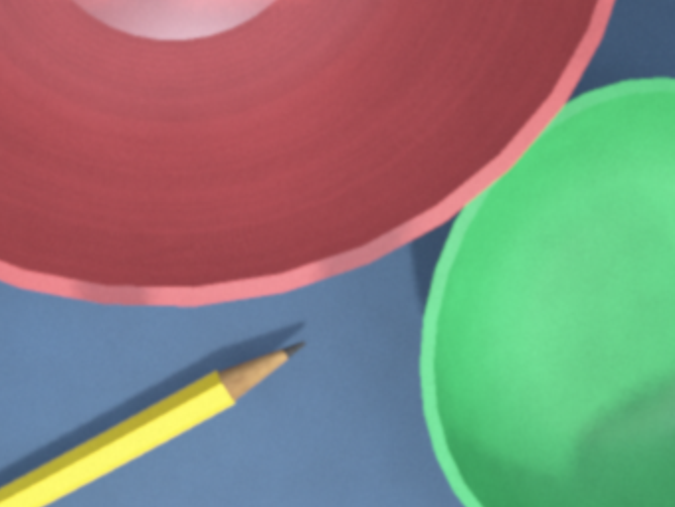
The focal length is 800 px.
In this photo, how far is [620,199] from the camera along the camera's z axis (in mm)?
203

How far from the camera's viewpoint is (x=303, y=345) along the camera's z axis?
0.193 meters

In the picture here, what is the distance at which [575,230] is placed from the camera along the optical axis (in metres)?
0.202

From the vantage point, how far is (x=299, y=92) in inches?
6.95

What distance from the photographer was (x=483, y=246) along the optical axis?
190 mm

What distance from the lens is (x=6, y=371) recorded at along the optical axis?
187mm

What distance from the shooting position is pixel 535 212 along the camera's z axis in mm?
197

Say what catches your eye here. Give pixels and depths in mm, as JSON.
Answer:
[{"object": "bowl", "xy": [632, 327], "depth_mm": 209}, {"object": "pencil", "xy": [97, 456], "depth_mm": 185}]
